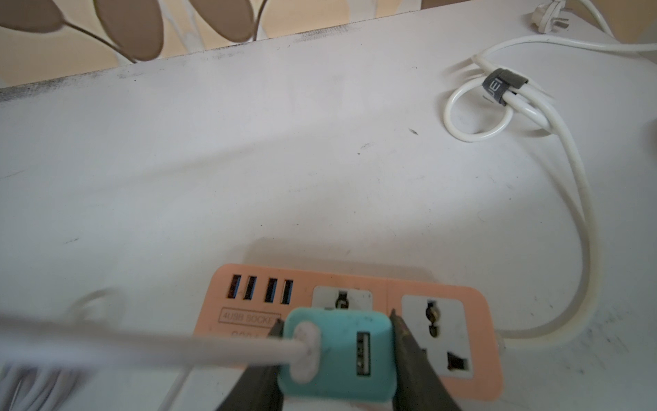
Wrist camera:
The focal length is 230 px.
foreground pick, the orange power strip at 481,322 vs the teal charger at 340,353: The teal charger.
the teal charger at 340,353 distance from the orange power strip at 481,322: 9.6 centimeters.
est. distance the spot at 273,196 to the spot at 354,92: 15.7 centimeters.
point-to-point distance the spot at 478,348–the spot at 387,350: 7.8 centimeters.
